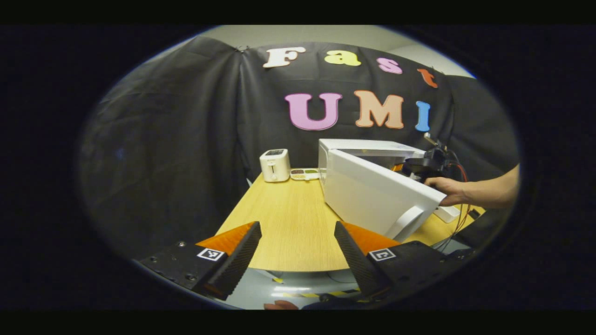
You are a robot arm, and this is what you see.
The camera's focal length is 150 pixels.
**Need depth of the door at 372,195 from the camera.**
around 10.2 inches

**am i right that the surface at 382,173 is further from camera than the surface at 170,171
(yes/no)**
no

**Can you tell how far the surface at 289,103 is from the camera?**
around 29.1 inches

**Quick one: depth of the surface at 310,84?**
around 26.9 inches

**Depth estimate for the surface at 245,157, please.**
around 34.4 inches

**At what distance from the camera does the surface at 230,135 appear?**
around 29.1 inches

**From the surface at 230,135, how far is the surface at 245,157?**
around 7.6 inches

